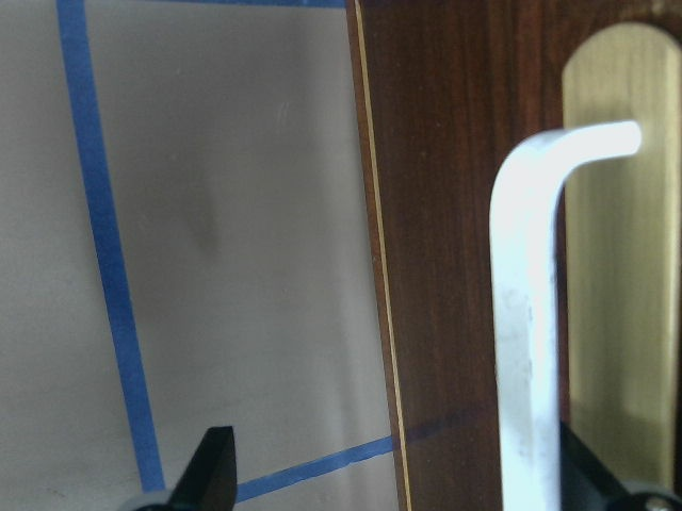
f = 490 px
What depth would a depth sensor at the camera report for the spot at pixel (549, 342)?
112 millimeters
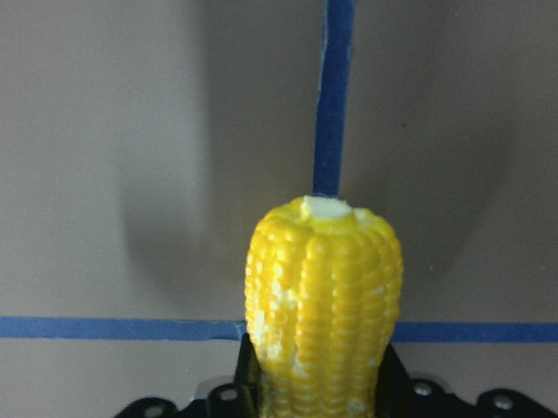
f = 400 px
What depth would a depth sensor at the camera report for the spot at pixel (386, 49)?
140 millimeters
